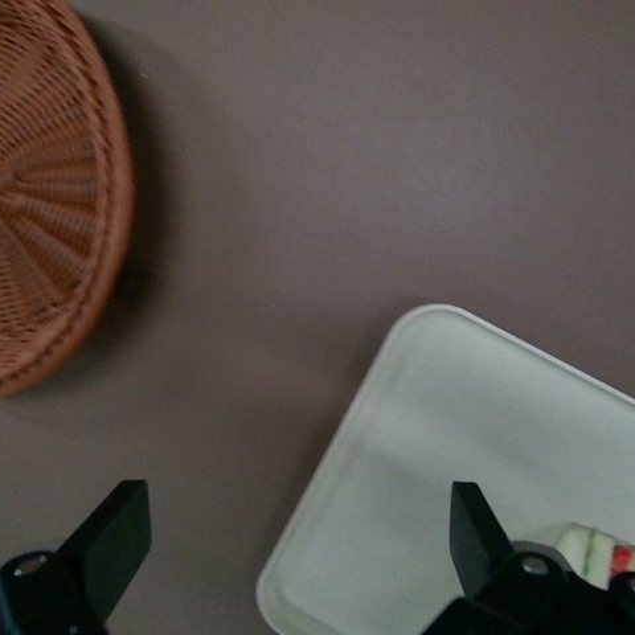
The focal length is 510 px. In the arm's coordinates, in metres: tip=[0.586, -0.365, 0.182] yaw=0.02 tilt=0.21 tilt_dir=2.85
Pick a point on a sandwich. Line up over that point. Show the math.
Sandwich: pixel (593, 548)
Where the gripper would land: (375, 377)
Error right in the picture ≈ 0.137 m
Error up in the picture ≈ -0.106 m
Picture right, in the arm's axes = (cos(yaw), sin(yaw)) = (cos(0.02), sin(0.02)) = (1.000, 0.020)
Picture up, in the arm's axes = (-sin(yaw), cos(yaw)) = (-0.020, 1.000)
Move = error right × picture right + error up × picture up = 0.137 × (1.000, 0.020) + (-0.106) × (-0.020, 1.000) = (0.139, -0.103) m
Goal = tip + move = (0.586, -0.365) + (0.139, -0.103) = (0.725, -0.468) m
Distance to move = √(0.139² + (-0.103)²) = 0.173 m
Already lined up (within 0.02 m)? 0.173 ≥ 0.02, so no
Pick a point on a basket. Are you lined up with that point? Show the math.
Basket: pixel (8, 199)
Where the gripper would land: (375, 377)
Error right in the picture ≈ -0.257 m
Error up in the picture ≈ 0.123 m
Picture right, in the arm's axes = (cos(yaw), sin(yaw)) = (cos(0.02), sin(0.02)) = (1.000, 0.020)
Picture up, in the arm's axes = (-sin(yaw), cos(yaw)) = (-0.020, 1.000)
Move = error right × picture right + error up × picture up = -0.257 × (1.000, 0.020) + 0.123 × (-0.020, 1.000) = (-0.259, 0.118) m
Goal = tip + move = (0.586, -0.365) + (-0.259, 0.118) = (0.327, -0.247) m
Distance to move = √((-0.259)² + 0.118²) = 0.285 m
Lined up (within 0.02 m)? 0.285 ≥ 0.02, so no
